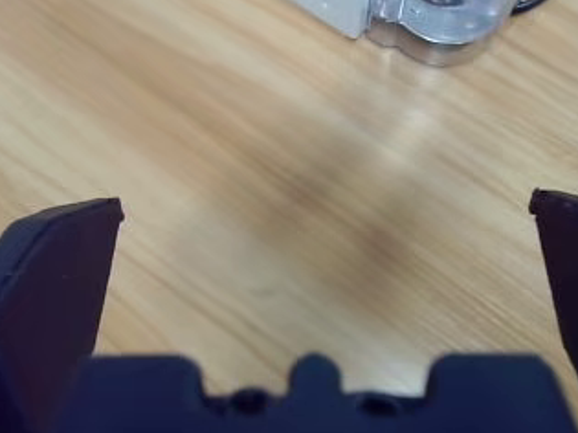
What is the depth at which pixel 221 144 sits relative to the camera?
0.32 m

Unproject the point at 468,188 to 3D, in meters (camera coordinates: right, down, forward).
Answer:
(0.100, -0.016, 0.299)

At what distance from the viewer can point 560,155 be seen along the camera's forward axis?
29.9 cm

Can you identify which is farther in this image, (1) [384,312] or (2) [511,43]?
(2) [511,43]

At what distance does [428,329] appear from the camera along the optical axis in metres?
0.28

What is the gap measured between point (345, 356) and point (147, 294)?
0.369 feet

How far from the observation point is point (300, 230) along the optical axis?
0.988 ft

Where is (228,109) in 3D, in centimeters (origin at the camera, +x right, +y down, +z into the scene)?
(-3.5, -6.3, 32.1)

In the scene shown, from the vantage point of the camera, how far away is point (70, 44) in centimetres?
33.9

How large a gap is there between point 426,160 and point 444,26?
2.79 inches

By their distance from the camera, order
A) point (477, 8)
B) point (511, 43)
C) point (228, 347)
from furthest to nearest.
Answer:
point (511, 43) → point (228, 347) → point (477, 8)

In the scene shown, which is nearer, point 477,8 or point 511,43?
point 477,8

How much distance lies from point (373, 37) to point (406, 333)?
16.9 centimetres

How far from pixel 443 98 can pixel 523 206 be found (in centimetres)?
7.6

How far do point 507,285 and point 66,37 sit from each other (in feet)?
0.97

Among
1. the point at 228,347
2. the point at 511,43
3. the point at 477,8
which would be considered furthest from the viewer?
the point at 511,43

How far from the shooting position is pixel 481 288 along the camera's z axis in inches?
11.26

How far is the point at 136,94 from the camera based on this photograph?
12.90 inches

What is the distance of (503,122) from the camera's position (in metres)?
0.31

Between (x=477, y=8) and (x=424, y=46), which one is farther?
(x=424, y=46)

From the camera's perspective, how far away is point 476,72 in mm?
314

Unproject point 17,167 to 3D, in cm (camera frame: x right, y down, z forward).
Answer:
(-15.7, -2.8, 32.3)

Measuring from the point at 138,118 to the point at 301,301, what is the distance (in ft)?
0.47
